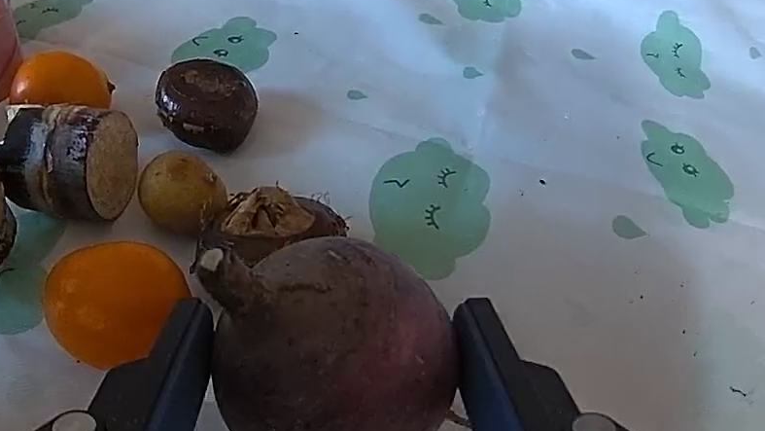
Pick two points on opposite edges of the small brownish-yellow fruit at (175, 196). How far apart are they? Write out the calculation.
Real size: about 2.4 cm
Edge pixels: (154, 221), (205, 162)
Size in pixels = sqrt((205 - 154)^2 + (221 - 162)^2) = 78 px
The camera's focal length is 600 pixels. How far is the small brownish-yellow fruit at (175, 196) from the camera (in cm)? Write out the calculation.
Depth = focal length * real size / size in pixels = 600 * 2.4 / 78 = 18.5 cm
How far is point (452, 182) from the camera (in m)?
0.213
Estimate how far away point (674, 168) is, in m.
0.222
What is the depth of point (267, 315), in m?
0.098
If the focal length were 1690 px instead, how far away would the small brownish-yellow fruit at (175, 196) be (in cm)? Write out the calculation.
Depth = focal length * real size / size in pixels = 1690 * 2.4 / 78 = 52.0 cm
